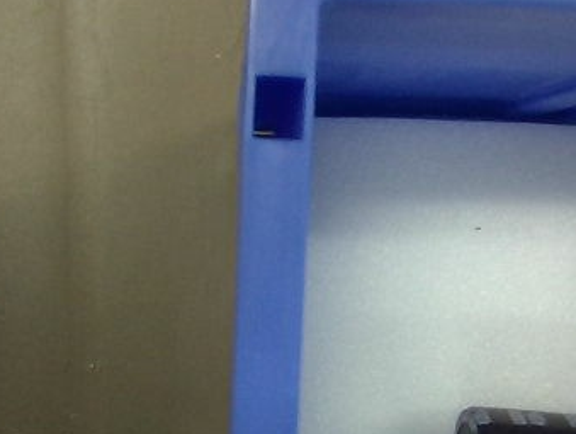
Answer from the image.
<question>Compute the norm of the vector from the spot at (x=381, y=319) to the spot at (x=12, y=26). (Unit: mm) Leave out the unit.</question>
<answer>153</answer>
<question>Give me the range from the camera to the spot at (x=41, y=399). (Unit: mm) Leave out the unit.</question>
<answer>263</answer>
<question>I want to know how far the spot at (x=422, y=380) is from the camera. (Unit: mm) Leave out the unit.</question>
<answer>241</answer>
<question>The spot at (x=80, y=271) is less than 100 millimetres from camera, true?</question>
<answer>No</answer>
